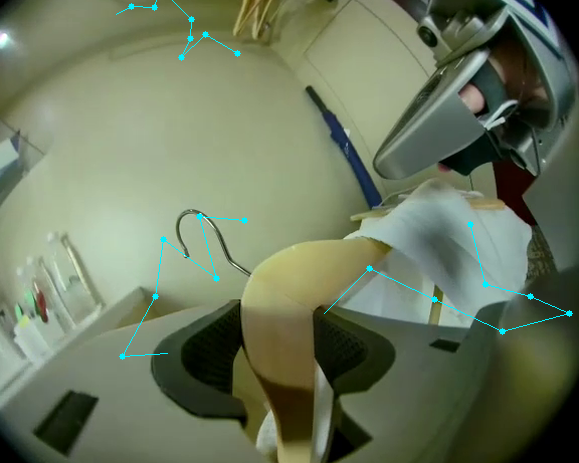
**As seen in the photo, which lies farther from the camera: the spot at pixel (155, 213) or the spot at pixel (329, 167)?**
The spot at pixel (329, 167) sits farther back.

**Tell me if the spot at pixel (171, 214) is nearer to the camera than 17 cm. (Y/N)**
N

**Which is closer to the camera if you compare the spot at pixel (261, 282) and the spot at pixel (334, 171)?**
Looks like the spot at pixel (261, 282).

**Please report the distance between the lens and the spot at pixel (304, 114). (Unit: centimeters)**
Looks like 55.2 cm.

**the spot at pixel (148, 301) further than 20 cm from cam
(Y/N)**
Y

